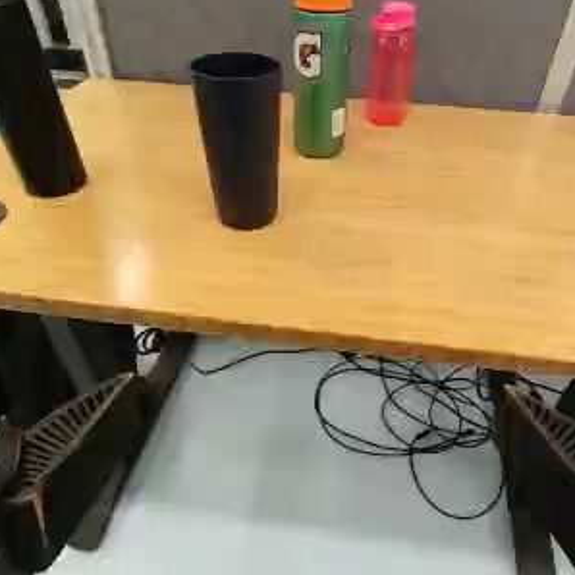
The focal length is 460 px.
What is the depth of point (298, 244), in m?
0.515
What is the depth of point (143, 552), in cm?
89.6
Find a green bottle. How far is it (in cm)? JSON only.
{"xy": [321, 78], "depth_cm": 59.9}
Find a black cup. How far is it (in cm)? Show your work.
Location: (242, 145)
Endpoints: (236, 53), (236, 228)
Apparent span = 228 - 53 = 175 px
True span ≈ 18.4 cm
Distance = focal length * true span / apparent span = 460 * 18.4 / 175 = 48.4 cm
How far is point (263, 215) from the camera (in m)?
0.525
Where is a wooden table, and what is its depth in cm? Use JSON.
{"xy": [456, 240], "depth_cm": 53.0}
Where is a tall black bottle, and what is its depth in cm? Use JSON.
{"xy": [16, 78], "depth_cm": 48.0}
